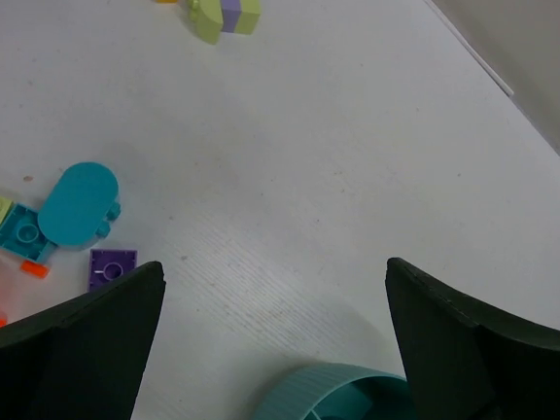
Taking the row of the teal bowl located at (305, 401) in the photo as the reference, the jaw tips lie above it.
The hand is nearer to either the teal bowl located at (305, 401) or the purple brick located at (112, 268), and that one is the teal bowl.
